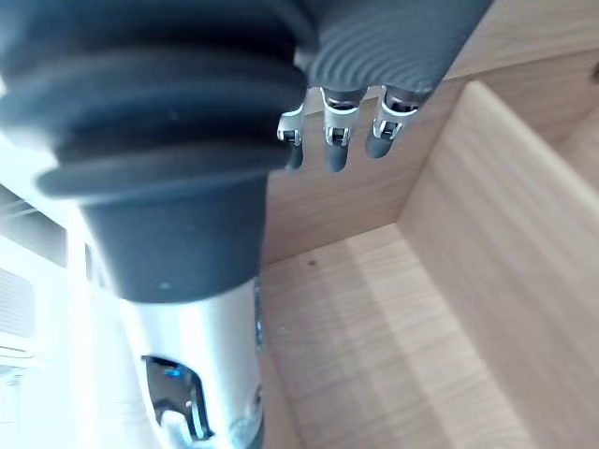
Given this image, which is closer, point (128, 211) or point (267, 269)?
point (128, 211)

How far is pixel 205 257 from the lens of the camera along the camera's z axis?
0.084 m

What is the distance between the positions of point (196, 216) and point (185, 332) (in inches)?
1.45

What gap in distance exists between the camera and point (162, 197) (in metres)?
0.076

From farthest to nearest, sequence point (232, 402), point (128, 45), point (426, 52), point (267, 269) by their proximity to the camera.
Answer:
point (267, 269) → point (232, 402) → point (426, 52) → point (128, 45)

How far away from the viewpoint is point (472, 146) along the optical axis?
372 millimetres

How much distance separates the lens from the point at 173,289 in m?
0.085

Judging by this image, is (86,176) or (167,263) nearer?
(86,176)

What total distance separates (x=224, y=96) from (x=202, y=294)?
0.056 m

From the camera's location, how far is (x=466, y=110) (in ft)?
1.181

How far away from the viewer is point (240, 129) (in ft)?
0.197

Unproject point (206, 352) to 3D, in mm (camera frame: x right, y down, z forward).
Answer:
(-27, 38, 92)

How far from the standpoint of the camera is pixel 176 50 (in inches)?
1.92

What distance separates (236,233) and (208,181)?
0.025 meters

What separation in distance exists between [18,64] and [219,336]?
0.081 m

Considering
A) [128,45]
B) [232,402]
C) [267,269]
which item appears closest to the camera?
[128,45]

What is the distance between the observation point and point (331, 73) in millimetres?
77

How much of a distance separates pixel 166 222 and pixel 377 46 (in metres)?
0.073

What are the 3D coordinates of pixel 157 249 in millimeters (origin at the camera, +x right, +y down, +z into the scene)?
(-38, 4, 82)

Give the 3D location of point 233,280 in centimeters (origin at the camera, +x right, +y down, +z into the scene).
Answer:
(-1.8, 1.4, 8.7)

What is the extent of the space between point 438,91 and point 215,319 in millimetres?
420

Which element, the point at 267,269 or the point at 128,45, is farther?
the point at 267,269

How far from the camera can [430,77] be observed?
0.278 ft
